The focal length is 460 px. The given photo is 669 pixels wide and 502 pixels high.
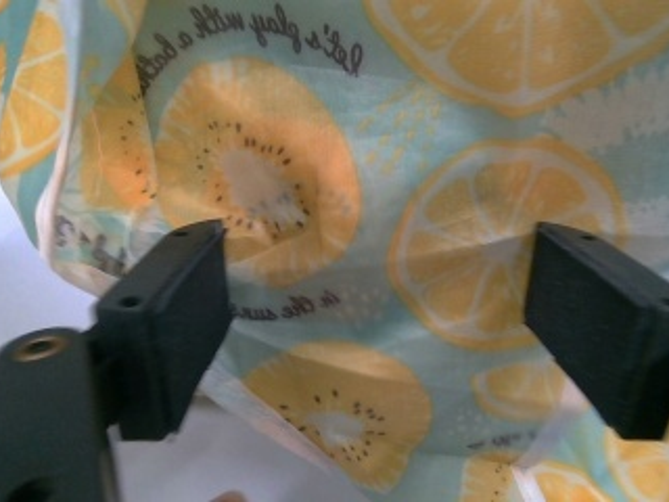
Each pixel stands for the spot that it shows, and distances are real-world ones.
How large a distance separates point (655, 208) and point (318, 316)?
0.08 meters

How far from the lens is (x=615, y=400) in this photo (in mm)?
76

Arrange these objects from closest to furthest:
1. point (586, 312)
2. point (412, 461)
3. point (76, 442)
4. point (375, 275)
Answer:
point (76, 442)
point (586, 312)
point (375, 275)
point (412, 461)

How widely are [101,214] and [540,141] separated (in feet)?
0.34

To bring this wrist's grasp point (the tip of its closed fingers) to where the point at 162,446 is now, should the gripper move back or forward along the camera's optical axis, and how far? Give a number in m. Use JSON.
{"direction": "forward", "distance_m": 0.057}

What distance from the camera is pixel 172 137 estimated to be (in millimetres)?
108

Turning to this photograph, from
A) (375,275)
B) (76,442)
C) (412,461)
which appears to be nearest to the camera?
(76,442)

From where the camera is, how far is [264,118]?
0.10 meters

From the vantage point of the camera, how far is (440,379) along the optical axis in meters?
0.12

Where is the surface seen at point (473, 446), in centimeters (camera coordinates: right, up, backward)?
(4.0, -5.6, -12.8)

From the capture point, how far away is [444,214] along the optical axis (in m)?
0.10

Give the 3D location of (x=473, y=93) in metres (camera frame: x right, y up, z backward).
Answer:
(0.029, 0.032, -0.092)

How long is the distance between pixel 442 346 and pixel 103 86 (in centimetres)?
9.9

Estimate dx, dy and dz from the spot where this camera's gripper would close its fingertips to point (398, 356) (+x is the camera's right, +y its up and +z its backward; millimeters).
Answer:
(3, -19, 0)

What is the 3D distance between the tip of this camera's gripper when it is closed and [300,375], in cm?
3.5

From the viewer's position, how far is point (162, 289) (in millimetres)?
76

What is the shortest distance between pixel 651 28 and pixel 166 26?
0.10 metres

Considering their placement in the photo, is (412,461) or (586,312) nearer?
(586,312)

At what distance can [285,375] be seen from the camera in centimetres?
12.4

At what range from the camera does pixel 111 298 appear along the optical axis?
0.07 m

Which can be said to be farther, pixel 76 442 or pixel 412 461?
pixel 412 461

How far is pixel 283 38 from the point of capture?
0.09 meters

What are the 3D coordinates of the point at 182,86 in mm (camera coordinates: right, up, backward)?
(-33, 36, -101)

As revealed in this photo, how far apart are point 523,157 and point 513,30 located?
0.03m

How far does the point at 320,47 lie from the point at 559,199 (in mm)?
62

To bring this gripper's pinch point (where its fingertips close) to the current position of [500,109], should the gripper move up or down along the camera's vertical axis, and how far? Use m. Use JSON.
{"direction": "up", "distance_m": 0.037}
